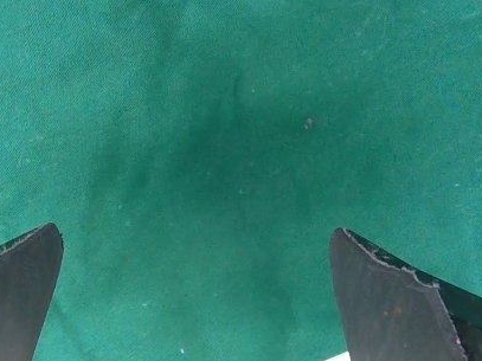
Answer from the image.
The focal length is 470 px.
depth reading for the green cloth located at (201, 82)	188 mm
